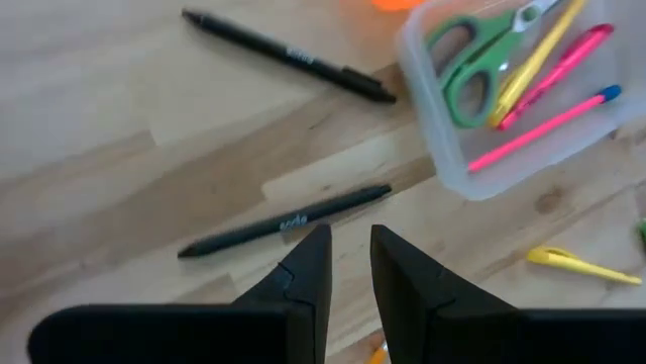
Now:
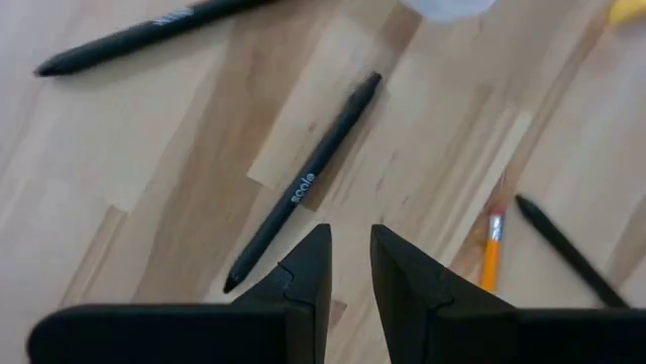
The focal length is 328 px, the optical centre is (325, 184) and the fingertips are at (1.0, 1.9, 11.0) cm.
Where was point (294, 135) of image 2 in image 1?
[313, 183]
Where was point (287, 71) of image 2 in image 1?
[339, 140]
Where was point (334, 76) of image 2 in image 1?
[363, 168]
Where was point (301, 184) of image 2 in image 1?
[294, 219]
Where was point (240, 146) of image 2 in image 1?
[273, 163]
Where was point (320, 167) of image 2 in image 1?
[315, 216]
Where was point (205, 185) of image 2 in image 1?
[227, 170]
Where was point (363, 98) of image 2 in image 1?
[372, 195]
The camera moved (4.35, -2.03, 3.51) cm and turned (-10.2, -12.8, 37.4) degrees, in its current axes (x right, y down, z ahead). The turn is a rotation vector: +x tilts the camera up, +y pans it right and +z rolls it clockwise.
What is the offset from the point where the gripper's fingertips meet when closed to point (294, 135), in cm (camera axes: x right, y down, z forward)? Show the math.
In image 1: (313, 183)
Lens distortion: small
With the camera's turn undone = (313, 183) rotated by (10.2, 12.8, -37.4) degrees = (365, 112)
Shift in x = 365 − 294 = 71 px
Pixels from centre = 365 − 325 = 40 px
Depth = (focal length × move right − pixels from centre × move ahead) / shift = (328 × 4.35 − 40 × 3.51) / 71 = (1426.8 − 140.4) / 71 = 1286.4 / 71 = 18.1 cm
Right of the camera = (x − centre x) × depth / focal length = (294 − 325) × 18.1 / 328 = -1.7 cm
Down from the camera = (y − centre y) × depth / focal length = (135 − 184) × 18.1 / 328 = -2.7 cm
From the fingertips = (right, down, depth) − fingertips = (-1.7, -2.7, 18.1) − (1.0, 1.9, 11.0) = (-2.7, -4.6, 7.1) cm
Between the fingers? no
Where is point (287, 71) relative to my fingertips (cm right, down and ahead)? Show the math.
In image 1: (339, 140)
Lens distortion: small
With the camera's turn undone = (339, 140) rotated by (10.2, 12.8, -37.4) degrees = (360, 57)
Shift in x = 360 − 287 = 73 px
Pixels from centre = 360 − 325 = 35 px
Depth = (focal length × move right − pixels from centre × move ahead) / shift = (328 × 4.35 − 35 × 3.51) / 73 = (1426.8 − 122.85) / 73 = 1303.95 / 73 = 17.9 cm
Right of the camera = (x − centre x) × depth / focal length = (287 − 325) × 17.9 / 328 = -2.1 cm
Down from the camera = (y − centre y) × depth / focal length = (71 − 184) × 17.9 / 328 = -6.2 cm
From the fingertips = (right, down, depth) − fingertips = (-2.1, -6.2, 17.9) − (1.0, 1.9, 11.0) = (-3.1, -8.1, 6.9) cm
Between the fingers? no
